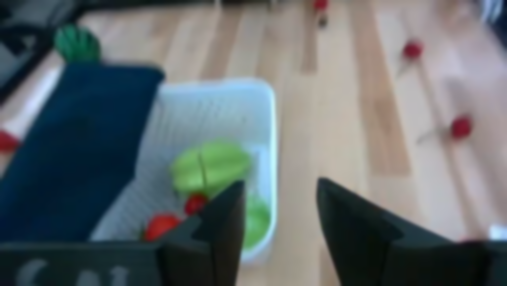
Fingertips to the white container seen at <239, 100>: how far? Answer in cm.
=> Roughly 15.1 centimetres
